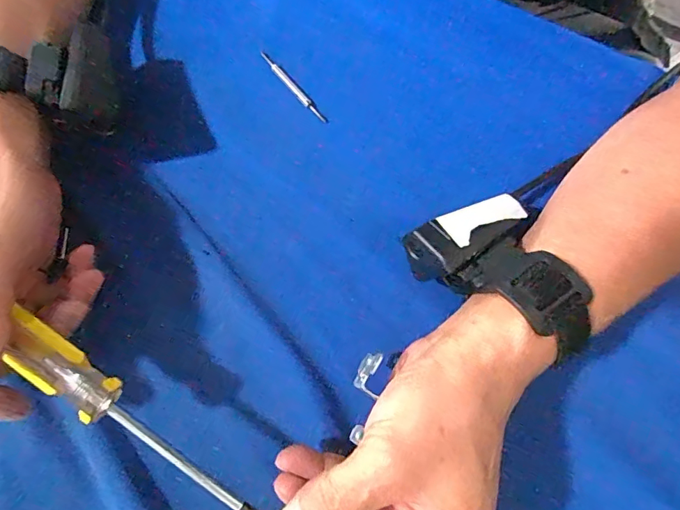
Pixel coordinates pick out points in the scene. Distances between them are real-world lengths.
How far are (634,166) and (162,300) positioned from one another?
0.922 ft

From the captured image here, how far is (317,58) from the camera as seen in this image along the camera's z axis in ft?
1.200

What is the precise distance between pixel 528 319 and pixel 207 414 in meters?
0.181

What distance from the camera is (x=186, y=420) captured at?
0.259 metres

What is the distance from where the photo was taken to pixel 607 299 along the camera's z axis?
9.16 inches

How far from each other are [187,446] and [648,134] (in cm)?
31.4

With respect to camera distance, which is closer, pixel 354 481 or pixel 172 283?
pixel 354 481

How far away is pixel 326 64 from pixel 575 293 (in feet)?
0.850

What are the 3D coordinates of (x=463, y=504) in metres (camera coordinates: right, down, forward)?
(0.049, 0.100, 0.193)

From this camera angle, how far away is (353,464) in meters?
0.201

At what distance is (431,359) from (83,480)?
200mm

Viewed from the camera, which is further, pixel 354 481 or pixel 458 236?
pixel 458 236

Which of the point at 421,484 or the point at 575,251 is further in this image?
the point at 575,251

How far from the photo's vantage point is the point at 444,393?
205 mm

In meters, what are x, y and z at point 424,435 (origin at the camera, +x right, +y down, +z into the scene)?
(0.035, 0.075, 0.197)

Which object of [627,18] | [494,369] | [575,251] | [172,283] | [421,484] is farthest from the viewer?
[627,18]

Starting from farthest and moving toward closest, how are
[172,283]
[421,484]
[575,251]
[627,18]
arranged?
[627,18], [172,283], [575,251], [421,484]

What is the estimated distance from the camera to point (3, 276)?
0.659 feet

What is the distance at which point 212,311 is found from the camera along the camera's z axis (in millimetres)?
279

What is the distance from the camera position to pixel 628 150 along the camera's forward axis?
266 mm

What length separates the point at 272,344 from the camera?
28.6 centimetres

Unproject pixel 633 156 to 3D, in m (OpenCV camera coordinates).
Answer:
(0.166, -0.056, 0.263)

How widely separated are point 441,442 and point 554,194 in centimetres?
17.6
